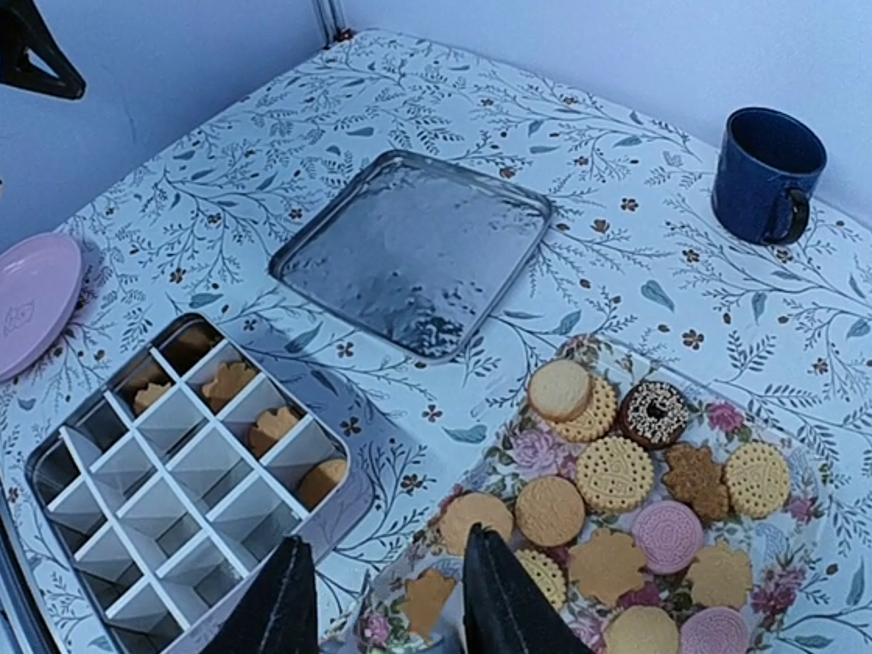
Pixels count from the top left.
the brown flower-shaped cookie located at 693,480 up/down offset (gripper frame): Down by 13 centimetres
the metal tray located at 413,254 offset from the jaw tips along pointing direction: 34 centimetres
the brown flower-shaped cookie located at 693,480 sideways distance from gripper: Right by 18 centimetres
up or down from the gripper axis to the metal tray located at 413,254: Down
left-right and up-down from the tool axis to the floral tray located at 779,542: Right by 24 centimetres, down by 15 centimetres
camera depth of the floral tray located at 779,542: 23 centimetres
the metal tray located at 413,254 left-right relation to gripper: Right
